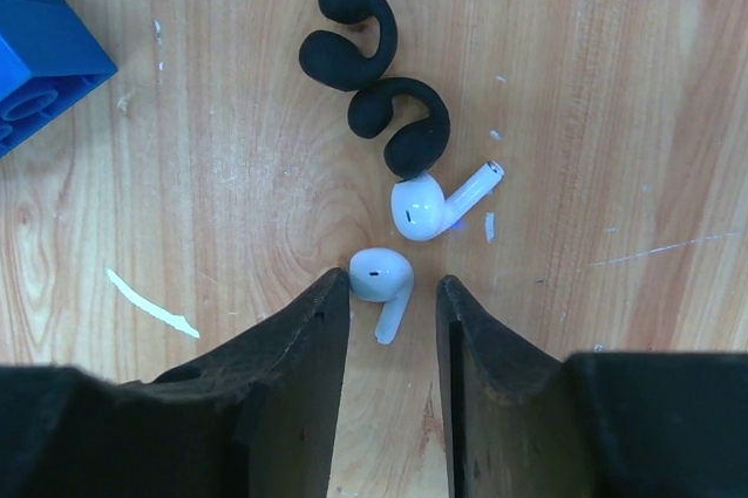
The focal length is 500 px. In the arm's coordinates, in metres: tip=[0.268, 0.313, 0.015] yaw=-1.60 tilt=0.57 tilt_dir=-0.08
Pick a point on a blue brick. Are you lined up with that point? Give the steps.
Blue brick: at (11, 56)
Spot straight below the gripper: (388, 278)
Offset right in the image ≈ -0.076 m
Offset up in the image ≈ 0.064 m
Image right, in the arm's axes = (cos(yaw), sin(yaw)) = (cos(-1.60), sin(-1.60)) = (-0.029, -1.000)
Image up, in the arm's axes = (-sin(yaw), cos(yaw)) = (1.000, -0.029)
Move = offset right × image right + offset up × image up = -0.076 × (-0.029, -1.000) + 0.064 × (1.000, -0.029) = (0.066, 0.074) m
New position = tip + move = (0.268, 0.313) + (0.066, 0.074) = (0.334, 0.387) m
Length of the move = √(0.066² + 0.074²) = 0.099 m
Lined up (within 0.02 m)? 0.099 ≥ 0.02, so no
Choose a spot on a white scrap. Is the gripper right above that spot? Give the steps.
White scrap: at (138, 301)
Spot straight below the gripper: (388, 278)
Offset right in the image ≈ -0.078 m
Offset up in the image ≈ -0.008 m
Image right, in the arm's axes = (cos(yaw), sin(yaw)) = (cos(-1.60), sin(-1.60)) = (-0.029, -1.000)
Image up, in the arm's axes = (-sin(yaw), cos(yaw)) = (1.000, -0.029)
Move = offset right × image right + offset up × image up = -0.078 × (-0.029, -1.000) + (-0.008) × (1.000, -0.029) = (-0.006, 0.078) m
New position = tip + move = (0.268, 0.313) + (-0.006, 0.078) = (0.262, 0.391) m
Length of the move = √((-0.006)² + 0.078²) = 0.078 m
Lined up (within 0.02 m)? 0.078 ≥ 0.02, so no
